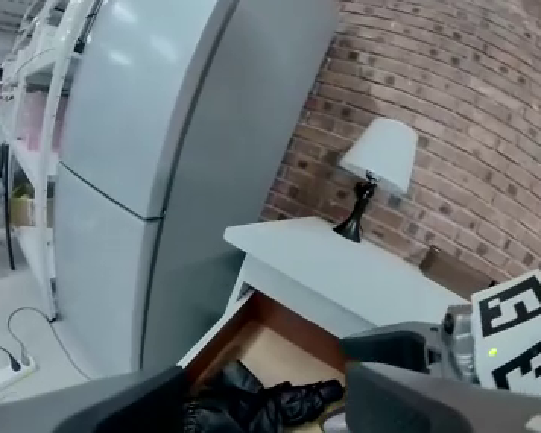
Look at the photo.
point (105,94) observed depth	0.440 m
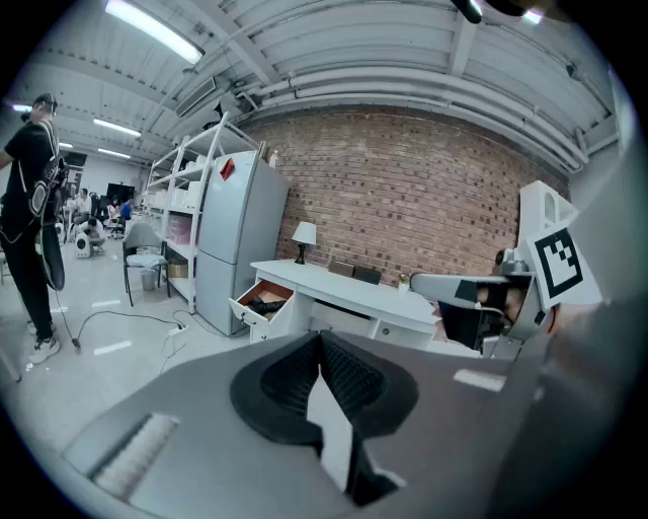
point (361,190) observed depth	1.298 m
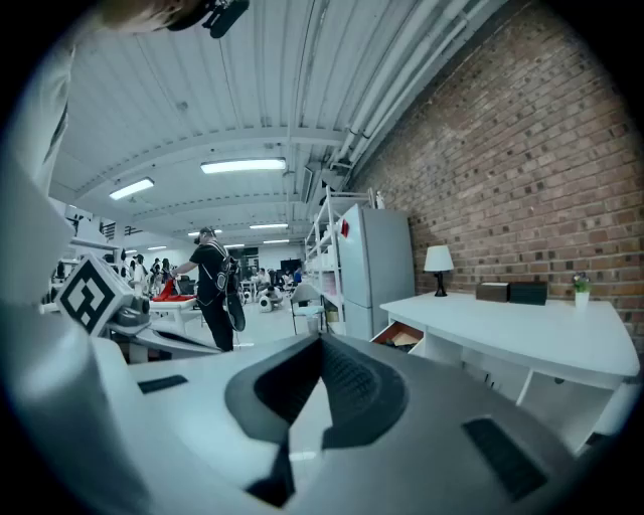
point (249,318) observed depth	3.149 m
